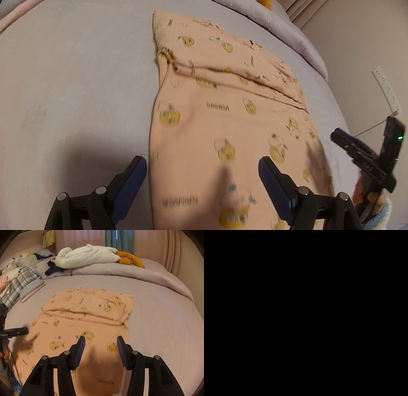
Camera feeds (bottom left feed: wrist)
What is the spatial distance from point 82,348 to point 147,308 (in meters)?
0.24

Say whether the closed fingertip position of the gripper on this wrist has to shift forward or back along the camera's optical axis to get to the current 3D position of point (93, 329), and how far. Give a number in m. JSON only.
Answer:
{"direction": "forward", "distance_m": 0.061}

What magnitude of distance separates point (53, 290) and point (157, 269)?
86.4cm

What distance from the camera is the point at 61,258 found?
39.8 cm

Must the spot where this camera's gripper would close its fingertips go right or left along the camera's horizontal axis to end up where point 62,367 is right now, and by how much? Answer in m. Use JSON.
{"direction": "left", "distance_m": 0.035}

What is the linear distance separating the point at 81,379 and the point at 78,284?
421 mm

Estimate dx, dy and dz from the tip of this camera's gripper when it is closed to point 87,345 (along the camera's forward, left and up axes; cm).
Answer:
(3.0, 2.9, -2.8)

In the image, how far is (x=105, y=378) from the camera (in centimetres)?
10.9

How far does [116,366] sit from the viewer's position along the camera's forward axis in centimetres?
12.5

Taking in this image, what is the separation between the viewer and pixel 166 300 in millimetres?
265

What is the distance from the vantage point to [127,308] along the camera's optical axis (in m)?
0.23

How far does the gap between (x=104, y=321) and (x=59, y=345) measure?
132mm

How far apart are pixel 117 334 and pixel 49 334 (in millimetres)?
180

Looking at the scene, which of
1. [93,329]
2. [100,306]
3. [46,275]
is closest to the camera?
[93,329]

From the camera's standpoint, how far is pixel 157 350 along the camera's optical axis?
0.445 feet

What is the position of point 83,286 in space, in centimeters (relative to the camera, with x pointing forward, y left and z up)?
(36.8, 8.5, 15.0)

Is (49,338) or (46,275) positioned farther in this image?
(46,275)

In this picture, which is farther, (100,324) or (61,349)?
(100,324)

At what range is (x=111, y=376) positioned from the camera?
0.11 m

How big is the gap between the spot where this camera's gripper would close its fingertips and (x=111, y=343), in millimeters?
45

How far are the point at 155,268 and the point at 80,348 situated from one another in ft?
2.83

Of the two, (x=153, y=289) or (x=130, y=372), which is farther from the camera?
(x=153, y=289)

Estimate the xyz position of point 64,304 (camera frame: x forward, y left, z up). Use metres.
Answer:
(0.233, 0.118, 0.038)

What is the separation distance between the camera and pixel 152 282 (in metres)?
0.38

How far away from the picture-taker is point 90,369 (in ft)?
0.40

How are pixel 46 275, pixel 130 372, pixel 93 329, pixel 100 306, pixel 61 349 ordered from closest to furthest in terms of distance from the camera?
pixel 130 372
pixel 61 349
pixel 93 329
pixel 100 306
pixel 46 275

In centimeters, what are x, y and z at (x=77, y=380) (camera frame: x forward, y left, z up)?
(10.4, 4.3, -12.3)
